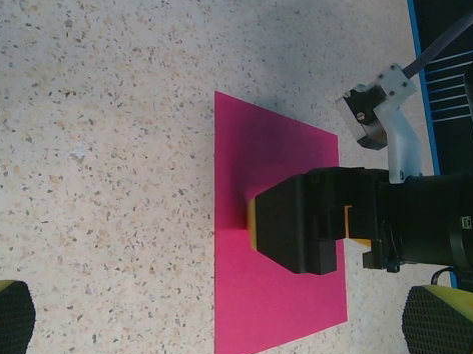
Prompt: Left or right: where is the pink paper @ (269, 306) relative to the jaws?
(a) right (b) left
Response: (a) right

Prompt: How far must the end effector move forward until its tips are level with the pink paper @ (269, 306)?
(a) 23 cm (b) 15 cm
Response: (b) 15 cm

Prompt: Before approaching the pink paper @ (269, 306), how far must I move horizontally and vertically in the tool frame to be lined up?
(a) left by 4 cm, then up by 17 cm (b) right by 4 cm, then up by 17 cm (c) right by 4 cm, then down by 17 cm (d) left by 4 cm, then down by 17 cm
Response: (c) right by 4 cm, then down by 17 cm

